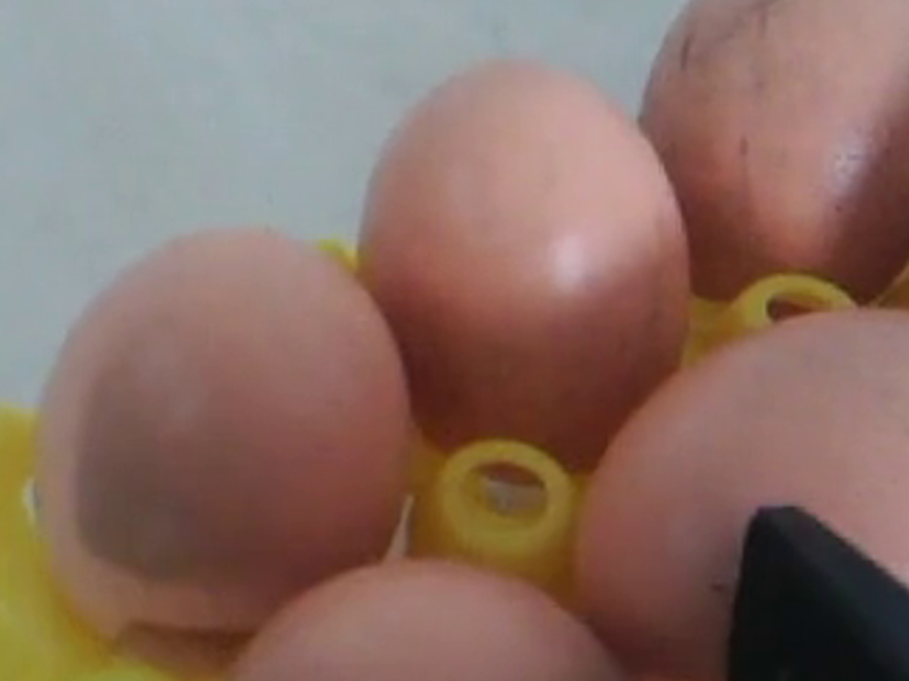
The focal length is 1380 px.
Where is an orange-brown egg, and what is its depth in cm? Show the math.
Position in the image: (223, 415)
Edge pixels: (222, 232), (222, 634)
Size in pixels = 634 - 232 = 402 px
True size ≈ 4.4 cm
Depth = focal length · true size / size in pixels = 1380 · 4.4 / 402 = 15.1 cm
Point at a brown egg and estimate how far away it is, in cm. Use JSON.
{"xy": [800, 91], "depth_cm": 18.4}
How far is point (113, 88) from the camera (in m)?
0.287
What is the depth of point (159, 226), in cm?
25.7
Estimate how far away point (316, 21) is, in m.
0.306
